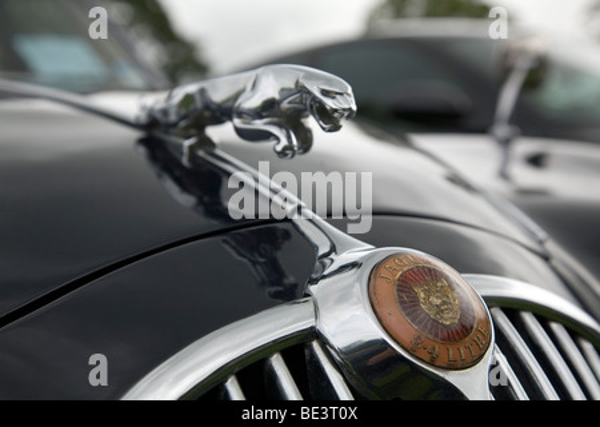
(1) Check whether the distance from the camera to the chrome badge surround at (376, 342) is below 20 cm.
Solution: no
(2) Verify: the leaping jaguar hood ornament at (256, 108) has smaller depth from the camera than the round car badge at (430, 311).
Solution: no
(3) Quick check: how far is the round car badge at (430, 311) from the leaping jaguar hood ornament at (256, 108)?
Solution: about 16.6 cm
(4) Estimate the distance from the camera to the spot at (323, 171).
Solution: about 68.4 cm
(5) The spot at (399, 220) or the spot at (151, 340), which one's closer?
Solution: the spot at (151, 340)
